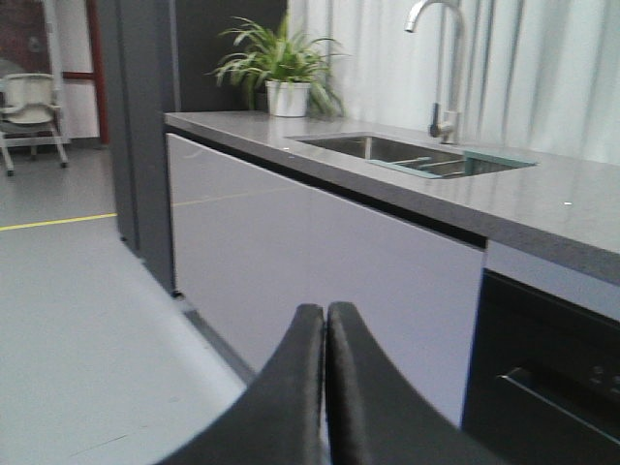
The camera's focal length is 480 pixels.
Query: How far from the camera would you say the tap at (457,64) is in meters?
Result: 1.36
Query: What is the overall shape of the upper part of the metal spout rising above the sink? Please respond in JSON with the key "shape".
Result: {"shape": "curved arch"}
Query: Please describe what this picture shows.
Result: The picture shows an indoor space with a long grey countertop above pale panels, with a leafy plant and a sink on it, a chair in the background, and a dark gripper at the bottom edge.
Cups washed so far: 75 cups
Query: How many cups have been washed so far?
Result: 75 cups
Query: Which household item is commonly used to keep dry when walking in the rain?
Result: An umbrella
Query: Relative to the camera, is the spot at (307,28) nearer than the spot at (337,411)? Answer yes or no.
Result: No
